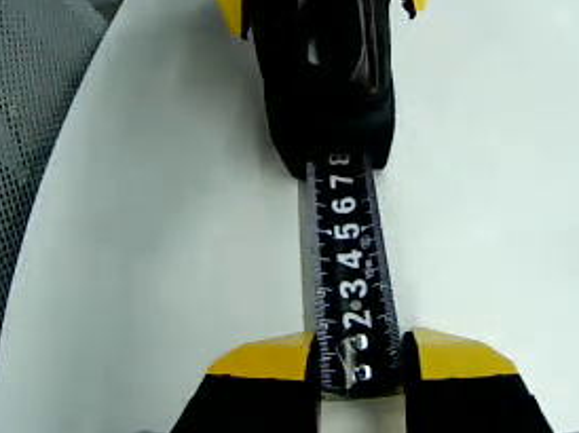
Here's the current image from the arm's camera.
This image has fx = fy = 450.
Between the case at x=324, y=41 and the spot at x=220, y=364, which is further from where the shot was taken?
the case at x=324, y=41

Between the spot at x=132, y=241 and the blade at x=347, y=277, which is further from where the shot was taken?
the spot at x=132, y=241

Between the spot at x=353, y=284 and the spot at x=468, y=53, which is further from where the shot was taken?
the spot at x=468, y=53

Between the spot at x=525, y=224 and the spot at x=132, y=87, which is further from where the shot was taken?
the spot at x=132, y=87

